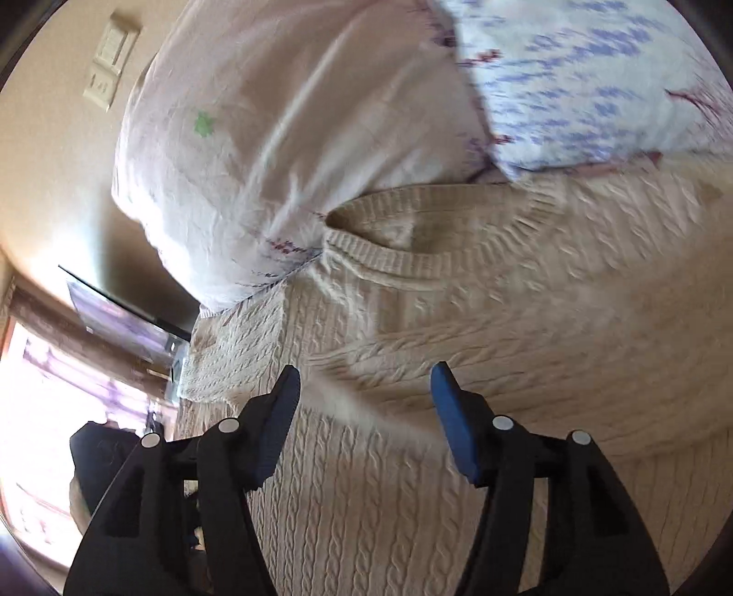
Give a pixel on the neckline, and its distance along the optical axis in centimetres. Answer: (412, 248), 23.1cm
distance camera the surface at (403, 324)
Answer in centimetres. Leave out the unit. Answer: 20.9
